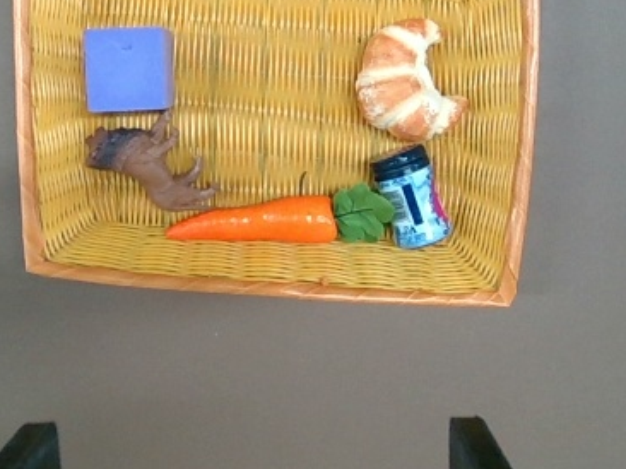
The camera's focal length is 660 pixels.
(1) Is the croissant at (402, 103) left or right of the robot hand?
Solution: right
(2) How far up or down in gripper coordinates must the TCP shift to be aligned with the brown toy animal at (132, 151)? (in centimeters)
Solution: up 4.5 cm
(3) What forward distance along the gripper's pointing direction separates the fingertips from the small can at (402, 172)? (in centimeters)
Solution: 36.9 cm
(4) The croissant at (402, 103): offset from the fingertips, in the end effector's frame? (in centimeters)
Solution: right 9.3 cm, up 8.4 cm and forward 36.5 cm
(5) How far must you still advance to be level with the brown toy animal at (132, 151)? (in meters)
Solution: 0.381 m
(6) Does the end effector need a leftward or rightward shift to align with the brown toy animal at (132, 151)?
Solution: left
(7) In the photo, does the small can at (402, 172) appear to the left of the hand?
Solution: nope
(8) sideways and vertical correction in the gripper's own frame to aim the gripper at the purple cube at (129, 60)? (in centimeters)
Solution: left 11.5 cm and up 11.5 cm
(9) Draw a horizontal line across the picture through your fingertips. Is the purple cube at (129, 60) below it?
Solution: nope
